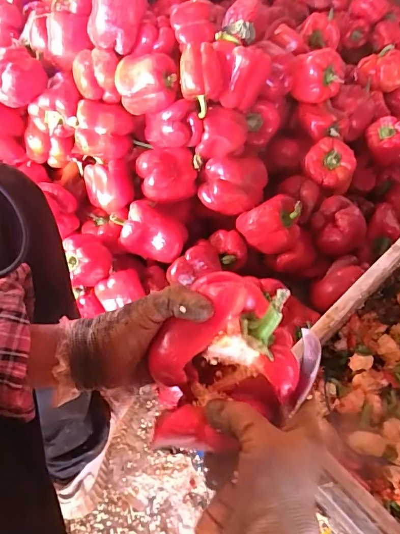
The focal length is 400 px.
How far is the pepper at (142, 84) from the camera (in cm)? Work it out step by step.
Opposite edges: (114, 84), (178, 84)
Physical span ≈ 10.6 cm
Apparent span = 178 - 114 = 64 px
Depth = focal length × physical span / apparent span = 400 × 10.6 / 64 = 66.2 cm
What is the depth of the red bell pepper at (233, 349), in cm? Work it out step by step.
Opposite edges: (223, 271), (223, 450)
Physical span ≈ 13.8 cm
Apparent span = 450 - 271 = 179 px
Depth = focal length × physical span / apparent span = 400 × 13.8 / 179 = 30.8 cm
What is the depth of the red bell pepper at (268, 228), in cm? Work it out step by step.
Opposite edges: (235, 227), (299, 227)
Physical span ≈ 11.0 cm
Apparent span = 299 - 235 = 64 px
Depth = focal length × physical span / apparent span = 400 × 11.0 / 64 = 68.8 cm
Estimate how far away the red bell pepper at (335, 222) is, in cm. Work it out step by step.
Opposite edges: (337, 195), (337, 257)
Physical span ≈ 11.3 cm
Apparent span = 257 - 195 = 62 px
Depth = focal length × physical span / apparent span = 400 × 11.3 / 62 = 72.9 cm
